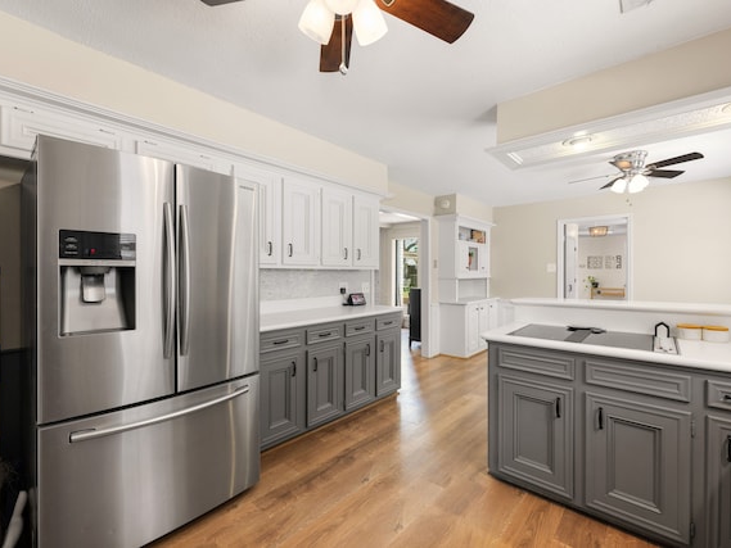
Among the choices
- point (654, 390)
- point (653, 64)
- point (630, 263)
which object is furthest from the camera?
point (630, 263)

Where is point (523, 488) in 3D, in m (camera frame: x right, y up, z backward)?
(0.96, -1.30, -2.15)

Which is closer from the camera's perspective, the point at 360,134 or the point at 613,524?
the point at 613,524

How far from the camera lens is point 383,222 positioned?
7842 mm

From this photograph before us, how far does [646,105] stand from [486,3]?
3.90ft

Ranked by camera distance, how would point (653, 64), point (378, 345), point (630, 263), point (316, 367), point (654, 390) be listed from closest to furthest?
point (654, 390), point (653, 64), point (316, 367), point (378, 345), point (630, 263)

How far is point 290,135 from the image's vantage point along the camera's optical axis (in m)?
3.17

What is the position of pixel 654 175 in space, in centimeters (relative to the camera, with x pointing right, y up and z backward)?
(298, 102, -360)

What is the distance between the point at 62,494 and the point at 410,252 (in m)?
7.31

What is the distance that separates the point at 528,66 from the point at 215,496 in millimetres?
3013

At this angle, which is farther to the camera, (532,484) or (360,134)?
(360,134)

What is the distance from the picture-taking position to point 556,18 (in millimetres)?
1730

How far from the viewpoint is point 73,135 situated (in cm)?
205

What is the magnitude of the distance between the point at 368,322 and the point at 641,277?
4.48m

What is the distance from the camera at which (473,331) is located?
5516 millimetres

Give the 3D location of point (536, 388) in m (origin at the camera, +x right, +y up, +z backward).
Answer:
(1.00, -0.67, -2.06)

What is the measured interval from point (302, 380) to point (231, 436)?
0.82 m

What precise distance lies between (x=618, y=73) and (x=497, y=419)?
7.35ft

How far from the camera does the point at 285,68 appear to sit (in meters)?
2.24

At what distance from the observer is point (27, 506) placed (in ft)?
5.67

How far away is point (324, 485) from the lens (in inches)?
88.1

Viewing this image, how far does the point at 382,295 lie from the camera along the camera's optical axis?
27.8 feet
